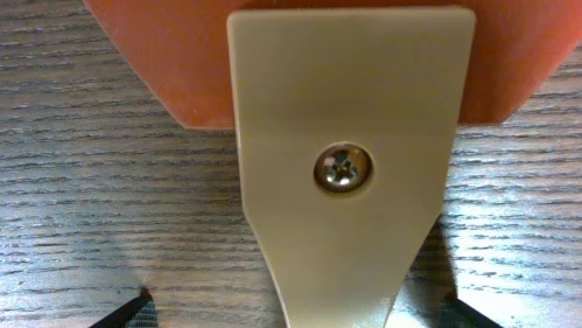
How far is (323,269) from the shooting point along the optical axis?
0.07 meters

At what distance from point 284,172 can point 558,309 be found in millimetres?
83

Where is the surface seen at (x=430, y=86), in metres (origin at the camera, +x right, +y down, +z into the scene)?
(0.021, -0.011, 0.056)

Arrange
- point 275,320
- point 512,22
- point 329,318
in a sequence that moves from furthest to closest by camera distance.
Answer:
point 275,320 → point 329,318 → point 512,22

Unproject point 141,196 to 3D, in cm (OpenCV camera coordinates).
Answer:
(-3.3, 0.7, 8.3)

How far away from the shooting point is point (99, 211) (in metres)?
0.08

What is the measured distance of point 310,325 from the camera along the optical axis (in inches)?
2.99

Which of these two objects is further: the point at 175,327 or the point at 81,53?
the point at 175,327

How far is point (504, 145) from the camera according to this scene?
0.08 meters

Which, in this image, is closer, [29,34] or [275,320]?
[29,34]

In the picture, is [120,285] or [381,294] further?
[120,285]

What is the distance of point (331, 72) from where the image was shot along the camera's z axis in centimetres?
5.5

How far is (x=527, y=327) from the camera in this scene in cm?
9.6

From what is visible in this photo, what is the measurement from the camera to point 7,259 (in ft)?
0.29

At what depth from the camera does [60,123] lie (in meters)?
0.08

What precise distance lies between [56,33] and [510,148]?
9.0 centimetres

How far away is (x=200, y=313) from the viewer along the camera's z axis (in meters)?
0.10

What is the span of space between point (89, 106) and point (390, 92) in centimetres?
5.8

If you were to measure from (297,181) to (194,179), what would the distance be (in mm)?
29

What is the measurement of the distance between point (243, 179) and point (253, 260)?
1.31 inches

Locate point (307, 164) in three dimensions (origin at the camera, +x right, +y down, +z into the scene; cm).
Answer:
(0.3, 0.0, 6.1)

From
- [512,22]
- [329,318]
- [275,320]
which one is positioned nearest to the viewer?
[512,22]
